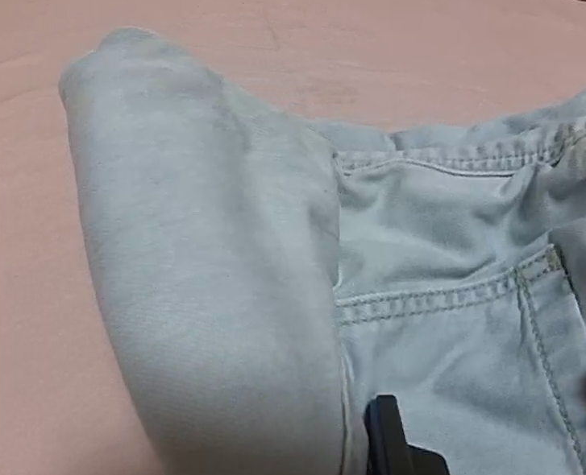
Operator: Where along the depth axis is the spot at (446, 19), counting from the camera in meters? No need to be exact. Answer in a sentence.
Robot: By my estimate, the spot at (446, 19) is 0.39 meters from the camera.
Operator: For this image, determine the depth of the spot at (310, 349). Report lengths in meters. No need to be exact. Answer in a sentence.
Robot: Along the camera's viewing axis, the spot at (310, 349) is 0.09 meters out.
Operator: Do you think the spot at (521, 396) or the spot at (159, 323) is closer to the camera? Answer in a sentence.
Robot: The spot at (521, 396) and the spot at (159, 323) differ in depth, and the closer of them is the spot at (159, 323).
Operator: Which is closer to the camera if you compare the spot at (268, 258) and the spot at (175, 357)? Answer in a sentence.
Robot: Between the spot at (268, 258) and the spot at (175, 357), the one that comes first in depth is the spot at (175, 357).
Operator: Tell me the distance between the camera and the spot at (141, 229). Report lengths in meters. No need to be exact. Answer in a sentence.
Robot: The range from the camera to the spot at (141, 229) is 0.09 meters.
